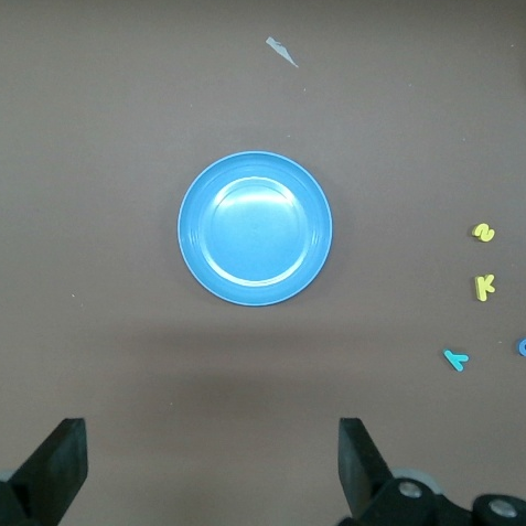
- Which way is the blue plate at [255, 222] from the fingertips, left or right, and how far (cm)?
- Close to 2.9 cm right.
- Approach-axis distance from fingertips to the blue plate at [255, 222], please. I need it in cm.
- Roughly 40.6 cm ahead of the tips.
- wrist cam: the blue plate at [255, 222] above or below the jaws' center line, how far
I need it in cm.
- Roughly 8.5 cm up.
